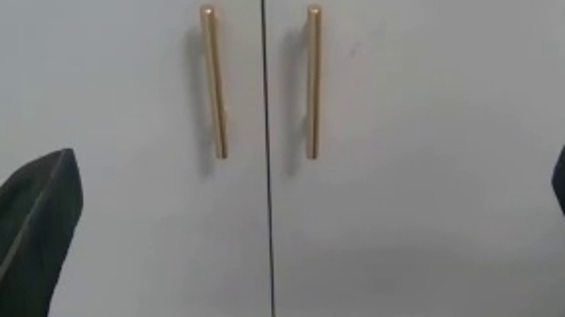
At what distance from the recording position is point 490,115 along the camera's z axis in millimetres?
584

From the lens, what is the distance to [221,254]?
2.301ft

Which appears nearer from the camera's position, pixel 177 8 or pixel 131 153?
pixel 177 8

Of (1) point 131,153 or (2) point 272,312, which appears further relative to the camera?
(2) point 272,312

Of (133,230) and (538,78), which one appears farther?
(133,230)

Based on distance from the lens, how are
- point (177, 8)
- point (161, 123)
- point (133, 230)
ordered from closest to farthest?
point (177, 8), point (161, 123), point (133, 230)

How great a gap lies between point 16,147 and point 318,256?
1.086ft

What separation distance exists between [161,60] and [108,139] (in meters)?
0.103

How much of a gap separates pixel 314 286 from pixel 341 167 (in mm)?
189

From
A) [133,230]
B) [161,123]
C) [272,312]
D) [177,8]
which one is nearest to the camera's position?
[177,8]

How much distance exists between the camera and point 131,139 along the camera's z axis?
1.932 feet

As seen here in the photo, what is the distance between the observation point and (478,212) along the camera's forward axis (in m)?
0.669

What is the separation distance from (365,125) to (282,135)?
7.6cm

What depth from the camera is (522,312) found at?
2.595 feet

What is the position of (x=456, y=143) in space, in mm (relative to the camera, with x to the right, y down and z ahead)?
(163, -13, 606)

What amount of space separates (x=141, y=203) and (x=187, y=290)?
15.0 centimetres

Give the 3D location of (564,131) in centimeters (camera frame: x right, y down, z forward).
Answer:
(25.9, -2.4, 59.7)

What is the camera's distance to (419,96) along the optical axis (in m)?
0.568

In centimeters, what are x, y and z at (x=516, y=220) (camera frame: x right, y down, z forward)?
(24.7, 6.7, 68.0)

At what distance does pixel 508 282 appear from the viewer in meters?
0.750

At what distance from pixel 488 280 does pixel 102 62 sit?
49.7 centimetres

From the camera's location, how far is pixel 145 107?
56.6cm

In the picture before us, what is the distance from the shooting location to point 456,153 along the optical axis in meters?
0.614
